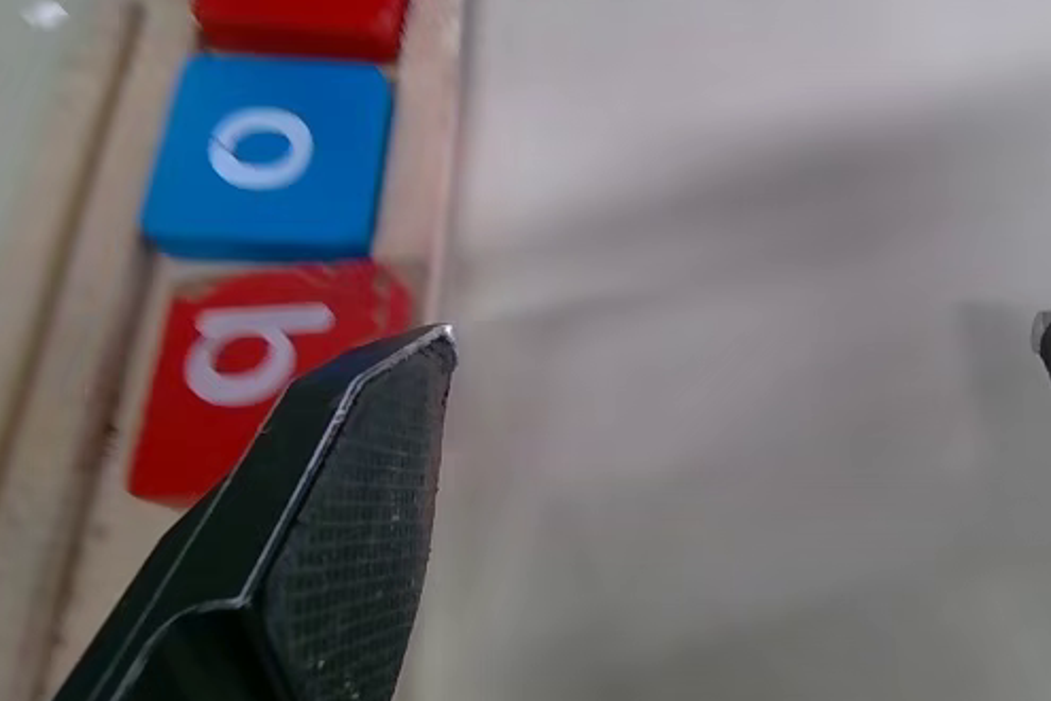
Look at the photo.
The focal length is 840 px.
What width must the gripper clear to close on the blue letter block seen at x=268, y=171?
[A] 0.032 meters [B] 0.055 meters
[A]
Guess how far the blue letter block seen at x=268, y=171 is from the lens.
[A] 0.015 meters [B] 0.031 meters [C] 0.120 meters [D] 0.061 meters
[C]
